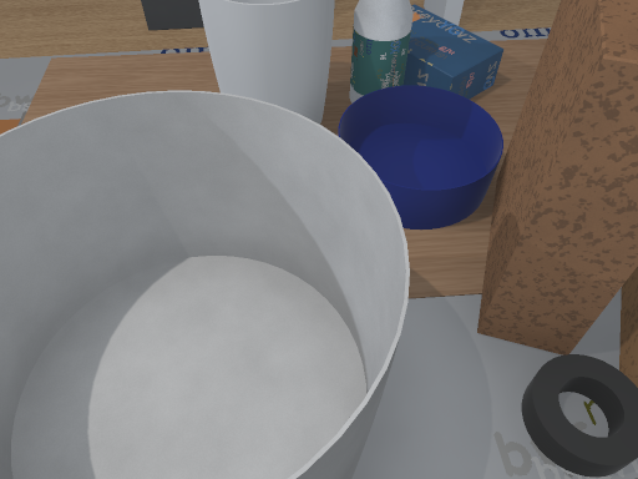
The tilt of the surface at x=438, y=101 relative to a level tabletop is 88°.
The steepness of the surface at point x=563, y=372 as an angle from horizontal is 1°.
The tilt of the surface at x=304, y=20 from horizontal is 89°.
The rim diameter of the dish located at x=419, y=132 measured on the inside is 11.5 cm.
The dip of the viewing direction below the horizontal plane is 50°.
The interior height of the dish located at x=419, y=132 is 3.5 cm.
